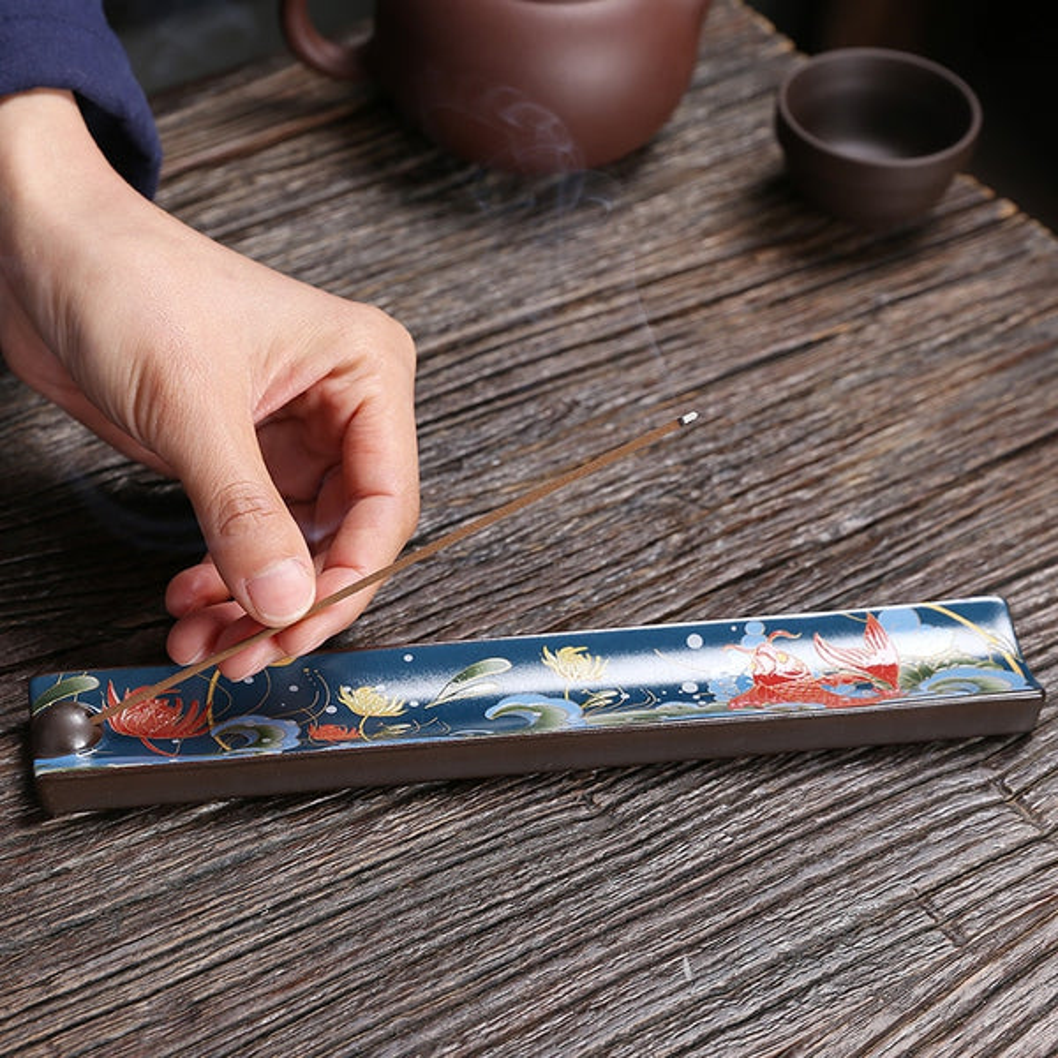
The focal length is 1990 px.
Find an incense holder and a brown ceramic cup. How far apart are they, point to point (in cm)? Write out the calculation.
Incense holder: pixel (538, 704), depth ≈ 46.5 cm
Brown ceramic cup: pixel (875, 133), depth ≈ 63.5 cm
Gap in the image plane ≈ 19.9 cm
Depth gap = 63.5 − 46.5 = 17.0 cm
Distance = √(gap in the image plane² + depth gap²) = √(19.9² + 17.0²) = 26.2 cm
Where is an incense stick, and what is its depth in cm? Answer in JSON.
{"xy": [409, 559], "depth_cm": 46.0}
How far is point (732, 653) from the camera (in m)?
0.475
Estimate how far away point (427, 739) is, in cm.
45.7
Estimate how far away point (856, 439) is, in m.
0.549
